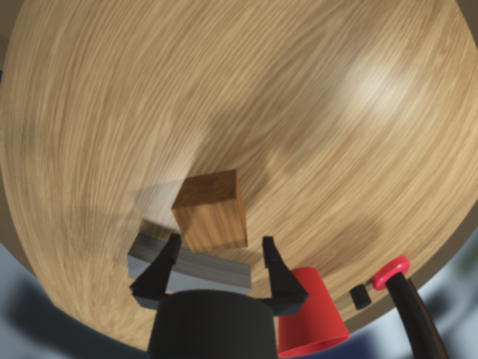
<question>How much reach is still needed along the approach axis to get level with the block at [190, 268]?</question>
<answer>Looks like 0.023 m.</answer>
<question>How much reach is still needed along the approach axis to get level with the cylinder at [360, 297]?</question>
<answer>Looks like 0.024 m.</answer>
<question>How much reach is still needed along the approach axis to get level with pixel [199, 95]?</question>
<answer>Looks like 0.047 m.</answer>
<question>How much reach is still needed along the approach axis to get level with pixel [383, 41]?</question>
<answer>Looks like 0.046 m.</answer>
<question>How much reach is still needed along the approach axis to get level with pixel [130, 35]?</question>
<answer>Looks like 0.046 m.</answer>
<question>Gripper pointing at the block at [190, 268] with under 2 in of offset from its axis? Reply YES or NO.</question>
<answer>NO</answer>
